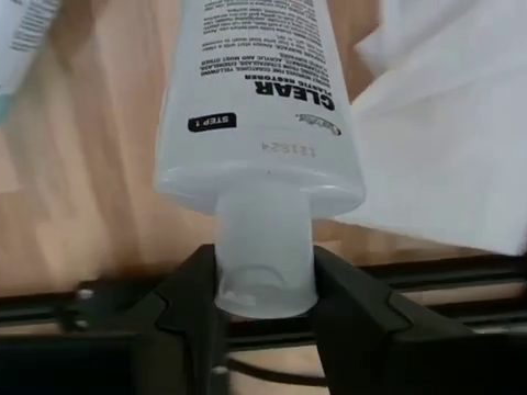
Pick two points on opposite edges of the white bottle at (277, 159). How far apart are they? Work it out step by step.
Real size ~ 5.9 cm
Edges: (157, 159), (357, 159)
Size in pixels = 357 - 157 = 200 px
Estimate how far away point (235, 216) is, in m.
0.095
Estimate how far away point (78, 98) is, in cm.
25.8
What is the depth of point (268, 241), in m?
0.090
